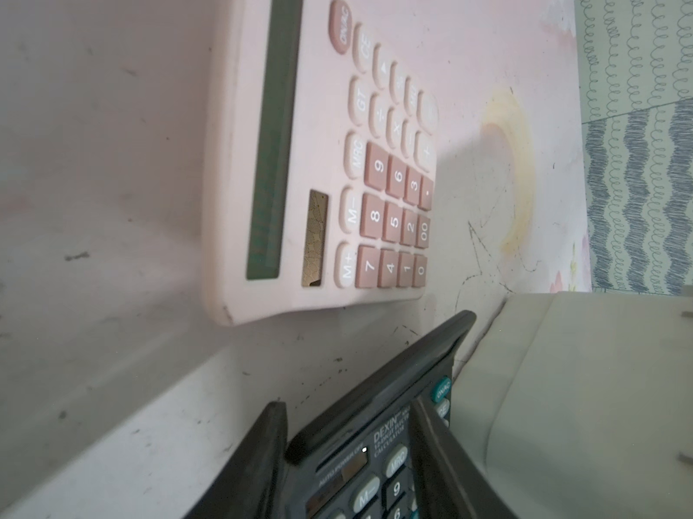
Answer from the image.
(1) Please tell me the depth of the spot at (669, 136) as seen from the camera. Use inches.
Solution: 19 inches
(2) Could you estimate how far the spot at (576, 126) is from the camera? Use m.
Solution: 0.47 meters
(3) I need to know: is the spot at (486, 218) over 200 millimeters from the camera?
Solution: yes
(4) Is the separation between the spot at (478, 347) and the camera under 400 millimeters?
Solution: yes
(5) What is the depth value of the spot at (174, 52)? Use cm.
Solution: 10 centimeters
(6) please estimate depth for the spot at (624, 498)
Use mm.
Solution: 130 millimeters
